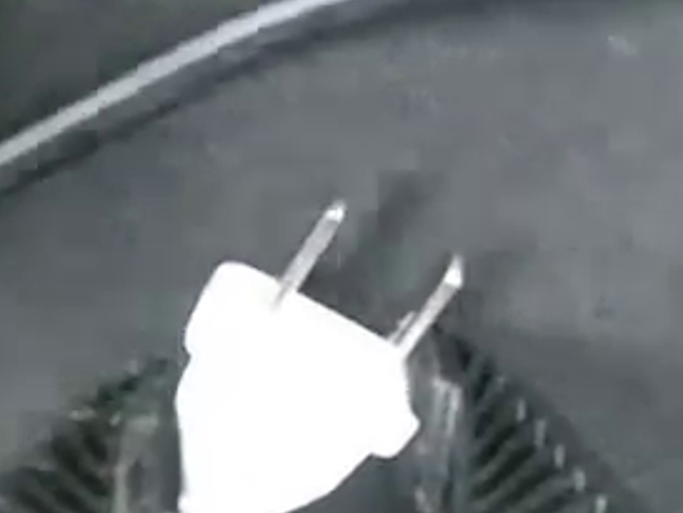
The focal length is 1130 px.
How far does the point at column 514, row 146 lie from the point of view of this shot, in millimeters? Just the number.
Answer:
117
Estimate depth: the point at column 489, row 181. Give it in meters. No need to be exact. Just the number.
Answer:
0.12
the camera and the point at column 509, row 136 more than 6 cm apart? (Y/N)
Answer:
Y
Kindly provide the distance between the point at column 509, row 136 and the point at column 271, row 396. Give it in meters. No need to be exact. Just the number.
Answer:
0.04
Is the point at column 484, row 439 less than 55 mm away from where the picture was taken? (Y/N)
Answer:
N
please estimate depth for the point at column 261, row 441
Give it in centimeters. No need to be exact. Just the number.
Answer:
12
